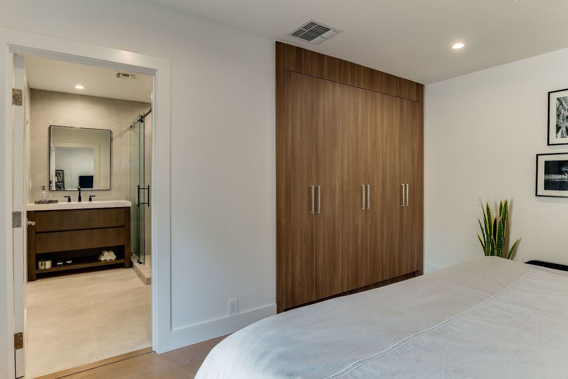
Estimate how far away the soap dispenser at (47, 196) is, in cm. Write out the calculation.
Edges: (34, 201), (58, 201)
True size ≈ 31.6 cm
Size in pixels = 58 - 34 = 24 px
Focal length ≈ 330 px
Distance from the camera = focal length × true size / size in pixels = 330 × 31.6 / 24 = 434.5 cm
